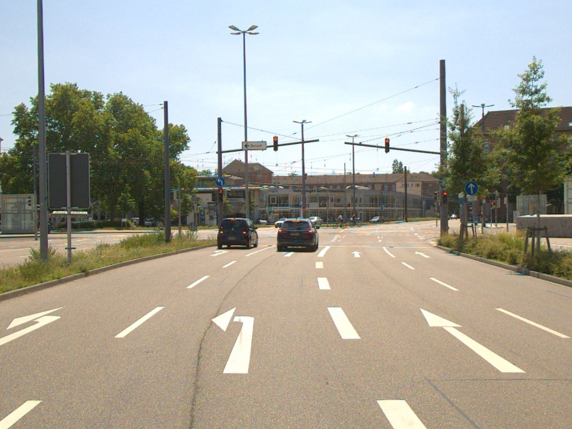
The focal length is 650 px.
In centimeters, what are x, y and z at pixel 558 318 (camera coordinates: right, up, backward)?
(439, -160, -1034)

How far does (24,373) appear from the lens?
6.60 metres

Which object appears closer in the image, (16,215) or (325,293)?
(325,293)

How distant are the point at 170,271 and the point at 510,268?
1050cm

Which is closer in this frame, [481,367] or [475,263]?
[481,367]

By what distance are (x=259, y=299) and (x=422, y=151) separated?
2965 centimetres

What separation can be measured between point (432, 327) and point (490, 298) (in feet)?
13.0

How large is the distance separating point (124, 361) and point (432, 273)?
13.0 metres

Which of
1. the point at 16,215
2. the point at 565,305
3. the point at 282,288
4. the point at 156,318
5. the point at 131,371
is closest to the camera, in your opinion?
the point at 131,371

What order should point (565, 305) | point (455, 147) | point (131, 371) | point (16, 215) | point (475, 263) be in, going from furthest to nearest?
point (16, 215) > point (455, 147) > point (475, 263) > point (565, 305) > point (131, 371)

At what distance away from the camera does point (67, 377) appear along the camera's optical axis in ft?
21.1

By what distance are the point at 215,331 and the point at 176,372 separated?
2.33 metres

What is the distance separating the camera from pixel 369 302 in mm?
12128

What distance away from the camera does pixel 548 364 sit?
7032 millimetres

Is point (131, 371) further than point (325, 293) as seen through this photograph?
No

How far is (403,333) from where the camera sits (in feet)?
29.3

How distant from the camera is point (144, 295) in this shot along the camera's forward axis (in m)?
13.2

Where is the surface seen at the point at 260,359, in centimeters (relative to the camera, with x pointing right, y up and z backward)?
(-26, -146, -692)

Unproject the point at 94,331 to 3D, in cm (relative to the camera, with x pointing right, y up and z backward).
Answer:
(-265, -154, -911)

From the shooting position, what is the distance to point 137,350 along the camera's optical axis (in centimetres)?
776

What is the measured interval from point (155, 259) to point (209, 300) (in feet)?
38.0

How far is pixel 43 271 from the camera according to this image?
14577 mm

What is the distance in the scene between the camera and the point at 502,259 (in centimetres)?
2236
